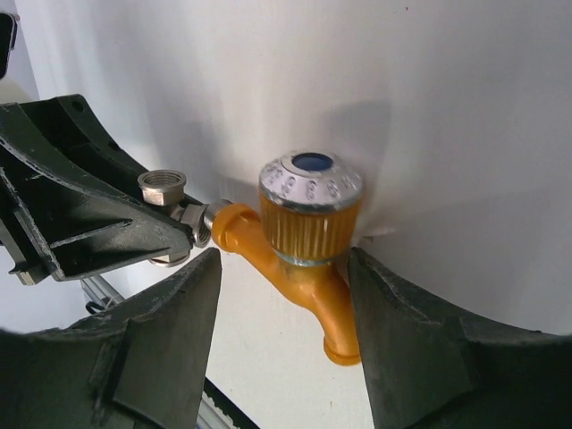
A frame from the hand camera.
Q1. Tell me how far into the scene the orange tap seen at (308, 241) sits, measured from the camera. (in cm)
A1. around 12.4 centimeters

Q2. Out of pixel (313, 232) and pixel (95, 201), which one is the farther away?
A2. pixel (95, 201)

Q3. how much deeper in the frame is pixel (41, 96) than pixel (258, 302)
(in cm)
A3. around 34.3 centimeters

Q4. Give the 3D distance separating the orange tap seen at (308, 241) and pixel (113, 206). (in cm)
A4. around 12.3 centimeters

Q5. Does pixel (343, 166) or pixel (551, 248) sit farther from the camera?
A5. pixel (343, 166)

